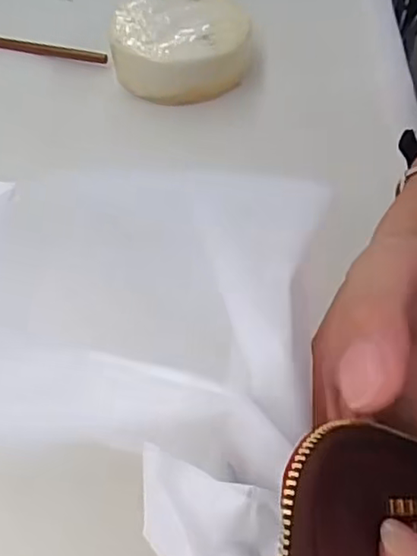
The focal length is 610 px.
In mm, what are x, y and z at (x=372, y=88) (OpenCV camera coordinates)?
(109, -126, 396)

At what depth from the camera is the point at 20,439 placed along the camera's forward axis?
15.5 centimetres

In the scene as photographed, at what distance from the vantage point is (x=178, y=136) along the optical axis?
422 mm

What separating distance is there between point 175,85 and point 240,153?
6.7 cm

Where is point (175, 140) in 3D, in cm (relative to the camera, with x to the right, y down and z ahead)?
(-2.4, -9.8, 42.5)

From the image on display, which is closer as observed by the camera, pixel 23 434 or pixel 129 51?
pixel 23 434

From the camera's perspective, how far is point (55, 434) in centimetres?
15.7

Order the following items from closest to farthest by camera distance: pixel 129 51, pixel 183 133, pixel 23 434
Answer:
pixel 23 434
pixel 129 51
pixel 183 133

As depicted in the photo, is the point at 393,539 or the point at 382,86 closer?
the point at 393,539

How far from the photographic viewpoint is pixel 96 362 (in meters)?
0.167

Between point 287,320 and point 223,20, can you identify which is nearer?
point 287,320

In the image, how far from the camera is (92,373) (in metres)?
0.165

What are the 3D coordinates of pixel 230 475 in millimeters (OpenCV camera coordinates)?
(6, 55, 177)

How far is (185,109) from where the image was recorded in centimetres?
40.8

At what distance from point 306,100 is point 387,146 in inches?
2.47

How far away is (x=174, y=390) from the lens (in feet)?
0.530

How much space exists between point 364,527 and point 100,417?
0.073 metres

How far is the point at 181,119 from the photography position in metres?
0.414

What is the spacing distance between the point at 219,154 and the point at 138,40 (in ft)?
0.313

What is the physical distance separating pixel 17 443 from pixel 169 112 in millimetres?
302

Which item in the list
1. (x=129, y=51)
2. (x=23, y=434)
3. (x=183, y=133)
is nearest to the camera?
(x=23, y=434)

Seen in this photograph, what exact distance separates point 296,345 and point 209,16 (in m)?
0.307

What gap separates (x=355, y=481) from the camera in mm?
165
